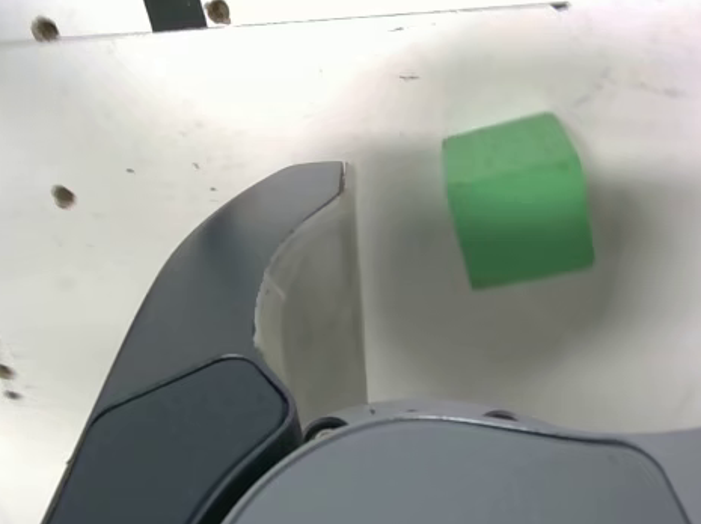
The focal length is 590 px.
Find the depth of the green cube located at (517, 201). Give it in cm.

Somewhere near 18 cm.

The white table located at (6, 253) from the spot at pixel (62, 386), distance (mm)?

Straight line: 79 mm.

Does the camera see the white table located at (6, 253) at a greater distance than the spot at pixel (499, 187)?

yes

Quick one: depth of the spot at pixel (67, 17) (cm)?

That's 20 cm.

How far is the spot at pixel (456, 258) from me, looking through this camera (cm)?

I'd estimate 23 cm.

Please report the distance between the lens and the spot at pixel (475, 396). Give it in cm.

It's 27 cm away.

